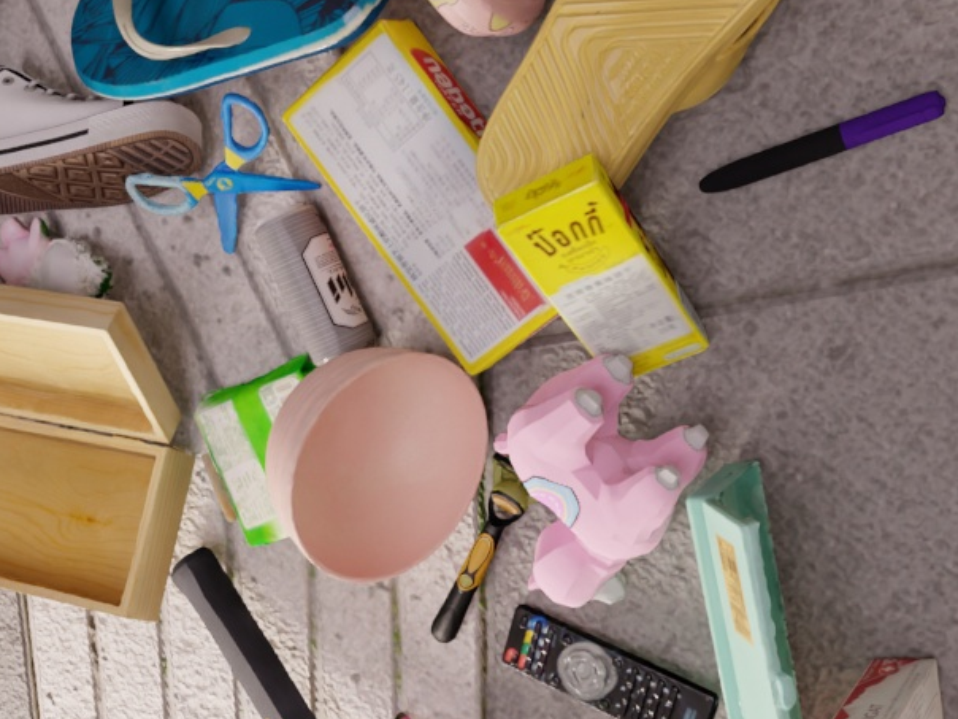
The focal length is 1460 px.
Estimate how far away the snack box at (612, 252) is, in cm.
80.4
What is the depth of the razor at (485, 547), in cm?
94.5
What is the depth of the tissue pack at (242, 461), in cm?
98.3
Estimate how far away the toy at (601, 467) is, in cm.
85.8
